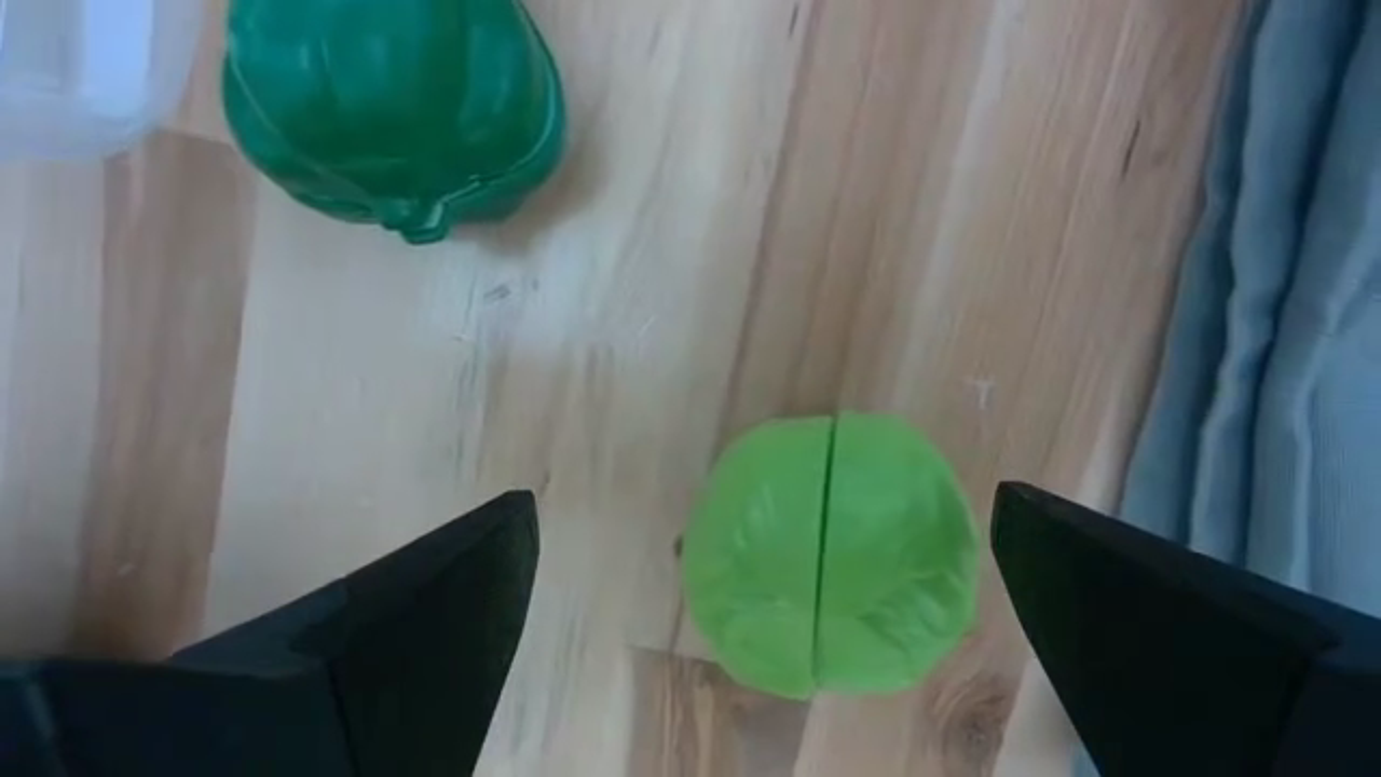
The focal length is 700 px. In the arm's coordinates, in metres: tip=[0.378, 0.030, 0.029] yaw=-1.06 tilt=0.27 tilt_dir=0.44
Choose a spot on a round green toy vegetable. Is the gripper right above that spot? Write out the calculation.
Round green toy vegetable: at (831, 538)
Where the gripper would land: (761, 517)
Gap right in the image ~ 0.010 m
Gap up in the image ~ -0.002 m
Image right, in the arm's axes = (cos(yaw), sin(yaw)) = (cos(-1.06), sin(-1.06)) = (0.489, -0.872)
Image up, in the arm's axes = (-sin(yaw), cos(yaw)) = (0.872, 0.489)
Move = gap right * image right + gap up * image up = 0.010 * (0.489, -0.872) + (-0.002) * (0.872, 0.489) = (0.003, -0.010) m
Goal = tip + move = (0.378, 0.030) + (0.003, -0.010) = (0.381, 0.020) m
Distance to move = sqrt(0.003**2 + (-0.010)**2) = 0.010 m
Lined up (within 0.02 m)? 0.010 < 0.02, so yes
